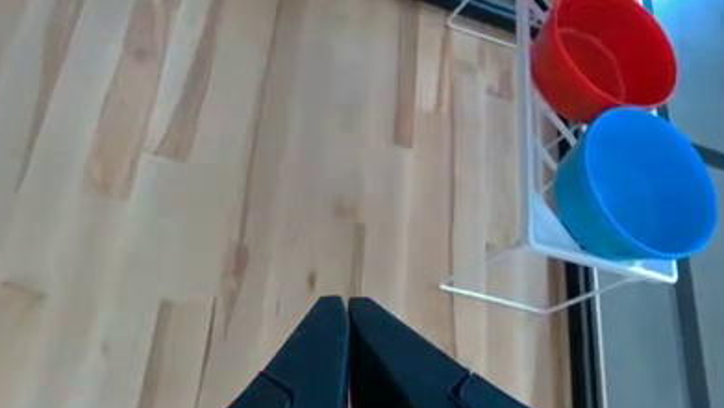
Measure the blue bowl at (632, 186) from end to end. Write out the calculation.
True span ≈ 12.2 cm
Edges: (554, 183), (711, 183)
Span in pixels = 711 - 554 = 157 px
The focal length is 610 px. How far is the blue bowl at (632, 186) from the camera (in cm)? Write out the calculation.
Depth = focal length × true span / span in pixels = 610 × 12.2 / 157 = 47.4 cm
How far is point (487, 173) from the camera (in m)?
0.655
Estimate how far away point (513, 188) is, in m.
0.659
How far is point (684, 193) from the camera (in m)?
0.464
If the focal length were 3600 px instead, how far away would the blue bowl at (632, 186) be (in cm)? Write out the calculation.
Depth = focal length × true span / span in pixels = 3600 × 12.2 / 157 = 279.7 cm
